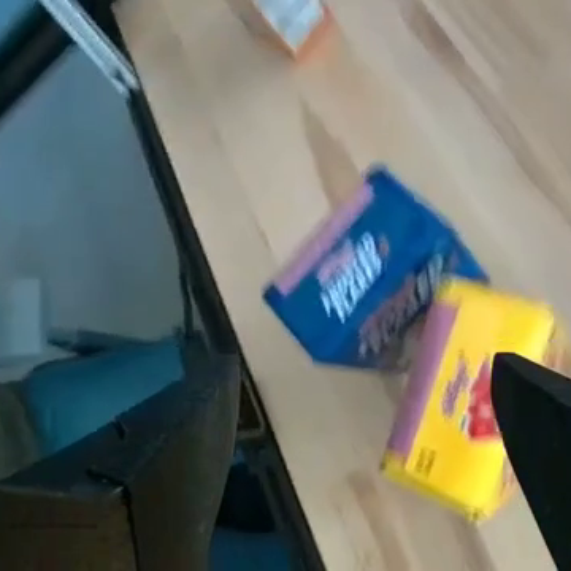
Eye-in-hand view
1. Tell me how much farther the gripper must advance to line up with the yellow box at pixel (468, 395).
1.9 in
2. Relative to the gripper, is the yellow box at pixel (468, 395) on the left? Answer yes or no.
no
